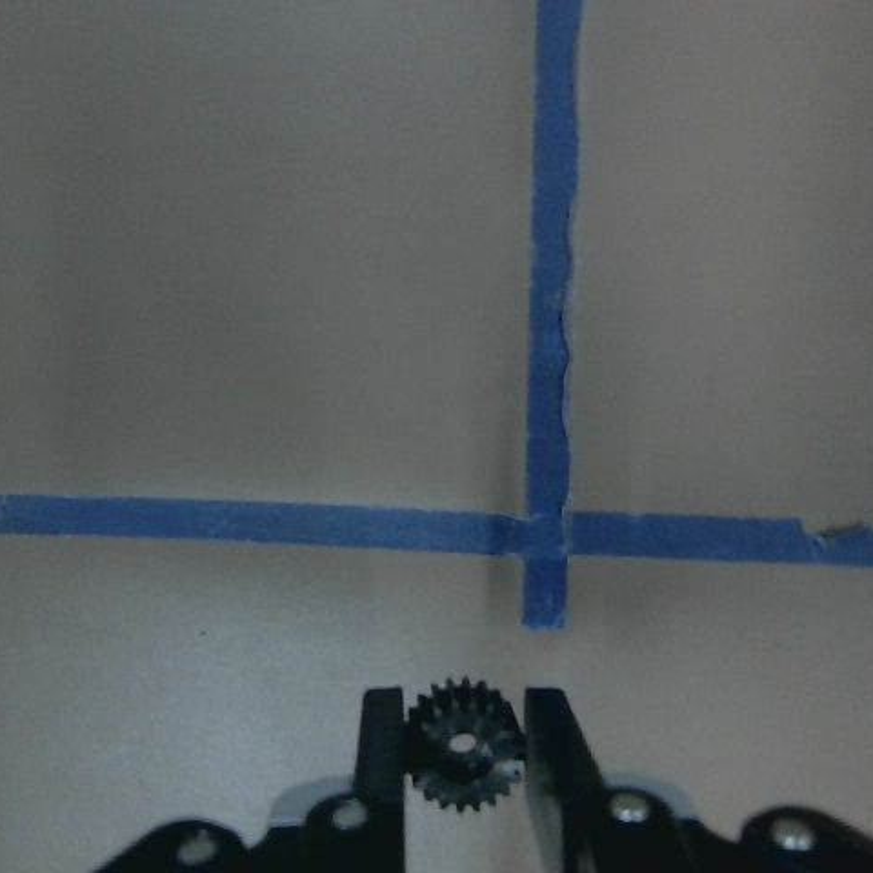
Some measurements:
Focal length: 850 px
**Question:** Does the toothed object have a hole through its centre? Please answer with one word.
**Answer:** Yes

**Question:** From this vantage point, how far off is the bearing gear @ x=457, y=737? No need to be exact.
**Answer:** About 16 centimeters

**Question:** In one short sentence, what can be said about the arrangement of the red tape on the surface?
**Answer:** The tape is blue, not red, and its strips cross each other.

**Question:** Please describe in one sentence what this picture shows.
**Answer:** A black gripper holds a small dark gear between its two fingers above a plain greyish surface marked with crossing strips of blue tape.

